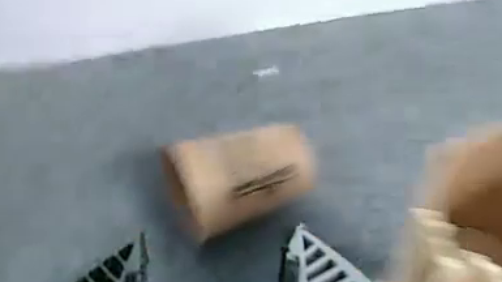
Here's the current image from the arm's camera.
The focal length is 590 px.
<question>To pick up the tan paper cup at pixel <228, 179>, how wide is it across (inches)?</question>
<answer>2.3 in</answer>
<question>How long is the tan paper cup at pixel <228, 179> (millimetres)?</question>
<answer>105 mm</answer>
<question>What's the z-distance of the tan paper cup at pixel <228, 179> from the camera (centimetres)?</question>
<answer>37.0 cm</answer>
